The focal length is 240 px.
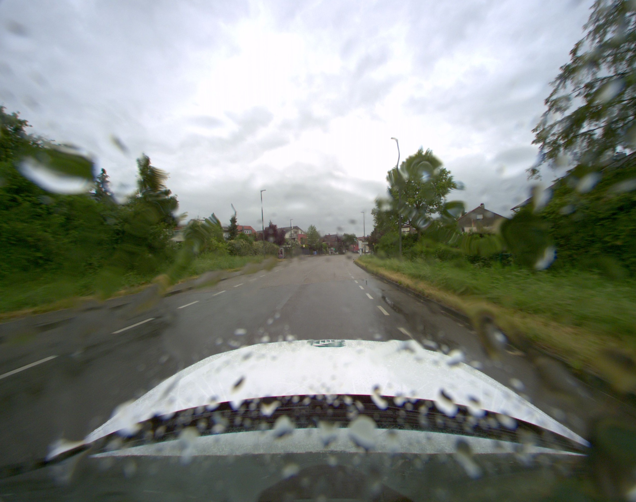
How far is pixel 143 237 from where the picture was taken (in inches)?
451

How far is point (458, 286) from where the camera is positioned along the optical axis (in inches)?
258

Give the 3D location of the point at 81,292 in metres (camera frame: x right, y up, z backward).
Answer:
(-8.11, -1.41, -8.01)

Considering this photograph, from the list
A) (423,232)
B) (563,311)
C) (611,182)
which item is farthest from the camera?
(423,232)

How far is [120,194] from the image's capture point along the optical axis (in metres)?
15.3

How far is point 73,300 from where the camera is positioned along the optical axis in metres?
6.99

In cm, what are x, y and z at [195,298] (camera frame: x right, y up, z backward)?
(-420, -161, -785)

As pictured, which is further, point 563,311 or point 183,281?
point 183,281

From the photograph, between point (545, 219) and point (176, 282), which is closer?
point (545, 219)

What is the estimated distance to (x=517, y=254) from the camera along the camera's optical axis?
9749 millimetres

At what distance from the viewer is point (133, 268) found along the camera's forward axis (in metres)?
11.3

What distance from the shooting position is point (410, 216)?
87.7ft

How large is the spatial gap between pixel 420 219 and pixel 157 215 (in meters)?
26.3

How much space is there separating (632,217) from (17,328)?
44.9ft

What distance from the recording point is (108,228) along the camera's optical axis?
10.6 m

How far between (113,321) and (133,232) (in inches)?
342

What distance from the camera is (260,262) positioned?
2609cm

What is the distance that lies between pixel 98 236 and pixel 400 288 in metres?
12.8

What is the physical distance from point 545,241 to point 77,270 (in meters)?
16.8

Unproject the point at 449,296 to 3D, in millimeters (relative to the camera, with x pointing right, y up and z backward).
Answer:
(3346, -1222, -6263)

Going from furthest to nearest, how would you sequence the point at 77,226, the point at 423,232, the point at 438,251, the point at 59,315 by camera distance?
the point at 423,232 > the point at 438,251 > the point at 77,226 > the point at 59,315

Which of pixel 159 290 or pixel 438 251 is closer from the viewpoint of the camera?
pixel 159 290

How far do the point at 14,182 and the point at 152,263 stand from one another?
5426 millimetres
